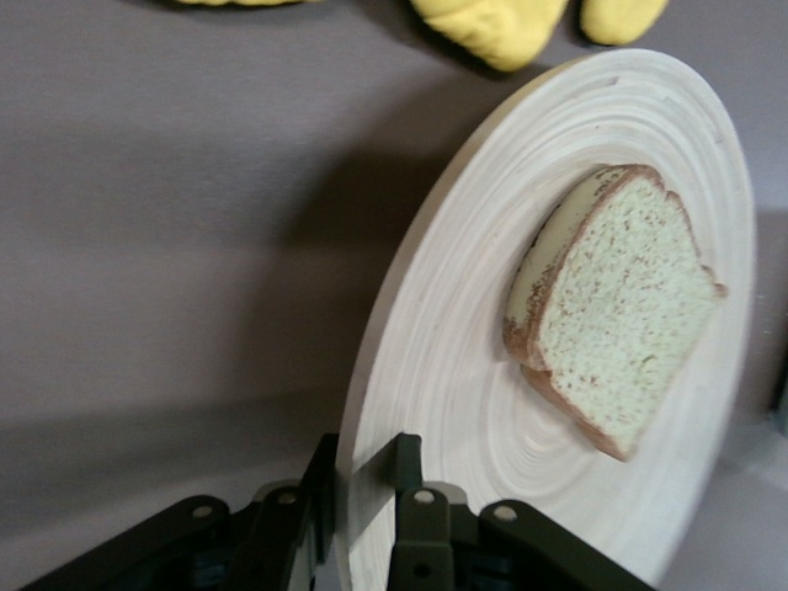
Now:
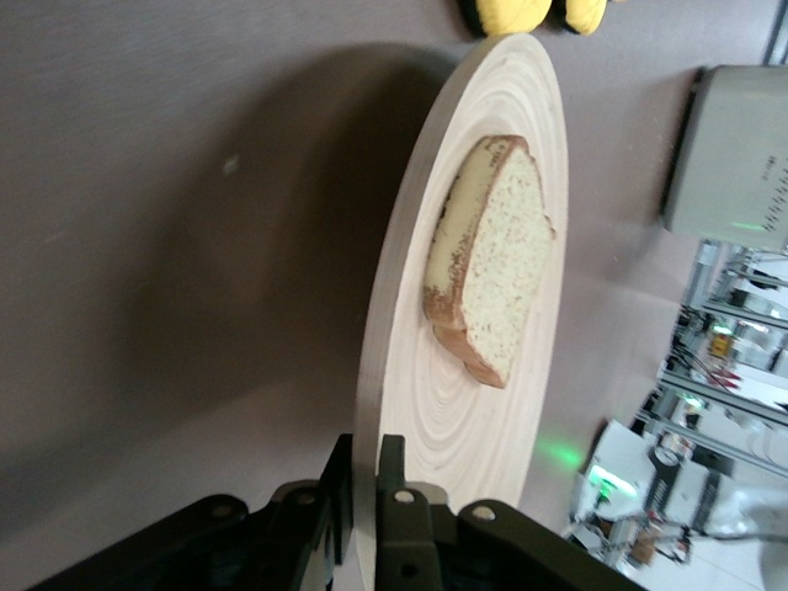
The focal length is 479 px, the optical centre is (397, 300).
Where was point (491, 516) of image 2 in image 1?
on the gripper
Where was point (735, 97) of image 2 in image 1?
out of view
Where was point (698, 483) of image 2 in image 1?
out of view
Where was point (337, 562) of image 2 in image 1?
on the gripper
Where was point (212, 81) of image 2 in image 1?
out of view
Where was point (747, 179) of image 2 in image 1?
out of view
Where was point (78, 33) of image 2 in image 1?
out of view
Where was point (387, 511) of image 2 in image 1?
on the gripper
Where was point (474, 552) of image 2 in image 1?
on the gripper
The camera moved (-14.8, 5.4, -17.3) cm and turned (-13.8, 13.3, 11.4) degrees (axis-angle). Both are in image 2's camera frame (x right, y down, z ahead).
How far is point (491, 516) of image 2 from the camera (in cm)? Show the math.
Same point in image 1: it moves with the camera, so can't triangulate
Depth ≈ 10.8 cm
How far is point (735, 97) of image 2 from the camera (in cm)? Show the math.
Same point in image 1: out of view, so can't triangulate
Depth ≈ 63.8 cm
